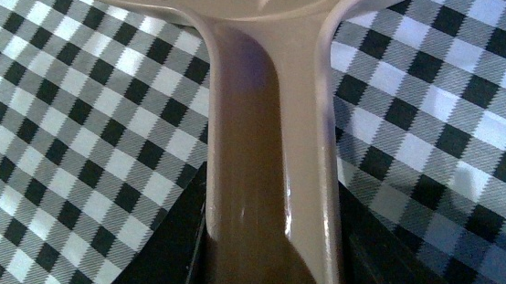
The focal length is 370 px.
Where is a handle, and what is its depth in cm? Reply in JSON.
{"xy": [272, 201], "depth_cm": 8.8}
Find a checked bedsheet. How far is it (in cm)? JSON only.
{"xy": [74, 98], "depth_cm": 16.5}
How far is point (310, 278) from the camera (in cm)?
7.6
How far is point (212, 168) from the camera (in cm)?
8.1
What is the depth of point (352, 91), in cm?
13.9
